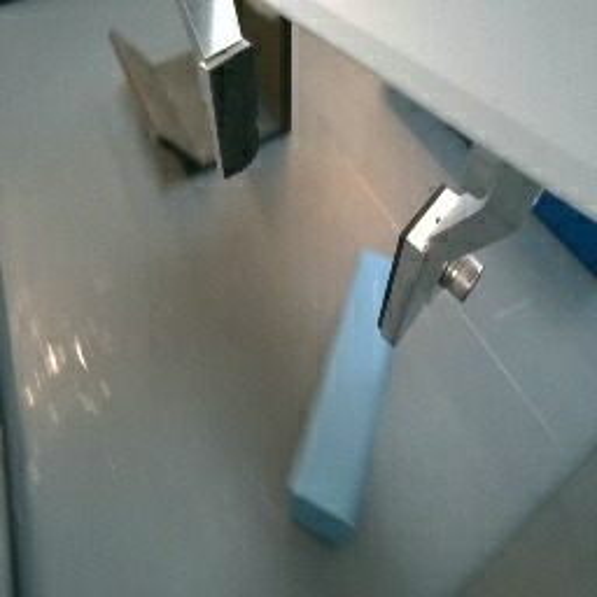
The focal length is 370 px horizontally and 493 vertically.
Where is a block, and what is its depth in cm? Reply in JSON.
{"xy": [327, 476], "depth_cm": 14.3}
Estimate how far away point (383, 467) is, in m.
0.183
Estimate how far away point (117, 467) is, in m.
0.182
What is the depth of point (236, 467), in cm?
18.3
